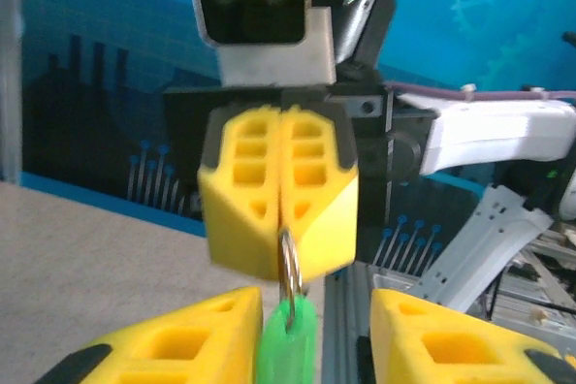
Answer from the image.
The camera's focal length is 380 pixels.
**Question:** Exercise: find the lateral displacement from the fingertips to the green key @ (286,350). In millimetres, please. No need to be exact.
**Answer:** Left by 7 mm

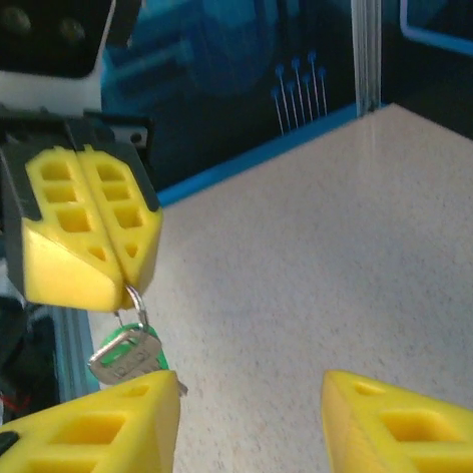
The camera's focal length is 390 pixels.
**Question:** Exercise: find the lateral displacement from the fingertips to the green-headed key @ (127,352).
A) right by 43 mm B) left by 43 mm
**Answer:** B) left by 43 mm

